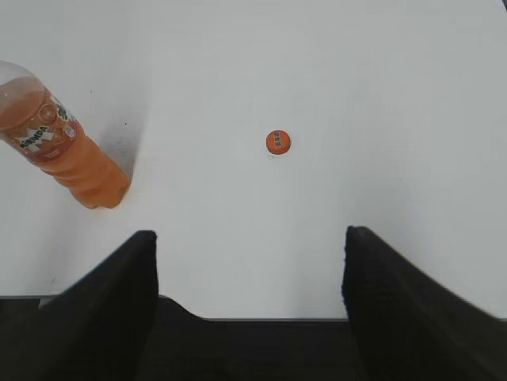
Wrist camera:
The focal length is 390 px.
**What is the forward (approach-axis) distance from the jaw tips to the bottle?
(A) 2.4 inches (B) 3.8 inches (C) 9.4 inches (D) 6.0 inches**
(C)

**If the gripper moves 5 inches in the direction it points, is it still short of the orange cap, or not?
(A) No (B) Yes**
(B)

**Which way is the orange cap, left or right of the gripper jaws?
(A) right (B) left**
(A)

